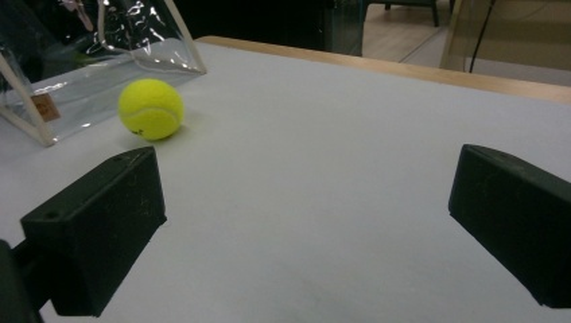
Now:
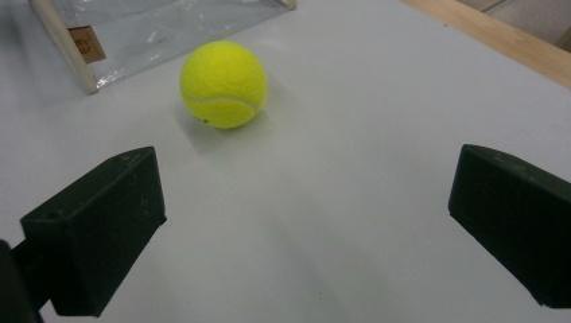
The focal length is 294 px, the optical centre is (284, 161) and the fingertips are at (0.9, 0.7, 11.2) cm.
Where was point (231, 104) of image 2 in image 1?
[155, 112]
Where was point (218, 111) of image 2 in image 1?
[147, 118]
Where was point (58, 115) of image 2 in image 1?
[20, 163]
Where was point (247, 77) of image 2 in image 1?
[164, 93]
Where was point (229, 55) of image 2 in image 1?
[150, 83]
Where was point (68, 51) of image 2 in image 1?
[29, 116]
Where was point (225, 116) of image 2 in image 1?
[153, 122]
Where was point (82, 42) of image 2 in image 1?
[41, 105]
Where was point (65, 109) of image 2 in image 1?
[26, 159]
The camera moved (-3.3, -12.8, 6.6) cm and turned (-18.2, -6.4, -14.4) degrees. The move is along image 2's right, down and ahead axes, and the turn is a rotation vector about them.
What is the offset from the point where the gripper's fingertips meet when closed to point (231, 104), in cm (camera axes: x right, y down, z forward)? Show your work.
In image 1: (155, 112)
Lens distortion: small
With the camera's turn undone = (155, 112) rotated by (18.2, 6.4, 14.4) degrees = (208, -19)
Parallax in y = -19 - 104 = -123 px
Pixels from centre = -19 - 161 = -180 px
Depth = (focal length * move down - pixels from centre * move ahead) / parallax = (294 * (-12.8) - (-180) * 6.6) / (-123) = (-3763.2 - (-1188)) / (-123) = -2575.2 / (-123) = 20.9 cm
Right of the camera = (x - centre x) * depth / focal length = (231 - 284) * 20.9 / 294 = -3.8 cm
Down from the camera = (y - centre y) * depth / focal length = (104 - 161) * 20.9 / 294 = -4.1 cm
From the fingertips = (right, down, depth) - fingertips = (-3.8, -4.1, 20.9) - (0.9, 0.7, 11.2) = (-4.7, -4.8, 9.7) cm
Between the fingers? no
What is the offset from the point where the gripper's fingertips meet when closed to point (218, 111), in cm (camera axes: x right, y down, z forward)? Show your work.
In image 1: (147, 118)
Lens distortion: small
With the camera's turn undone = (147, 118) rotated by (18.2, 6.4, 14.4) degrees = (199, -13)
Parallax in y = -13 - 111 = -124 px
Pixels from centre = -13 - 161 = -174 px
Depth = (focal length * move down - pixels from centre * move ahead) / parallax = (294 * (-12.8) - (-174) * 6.6) / (-124) = (-3763.2 - (-1148.4)) / (-124) = -2614.8 / (-124) = 21.1 cm
Right of the camera = (x - centre x) * depth / focal length = (218 - 284) * 21.1 / 294 = -4.7 cm
Down from the camera = (y - centre y) * depth / focal length = (111 - 161) * 21.1 / 294 = -3.6 cm
From the fingertips = (right, down, depth) - fingertips = (-4.7, -3.6, 21.1) - (0.9, 0.7, 11.2) = (-5.6, -4.3, 9.9) cm
Between the fingers? no
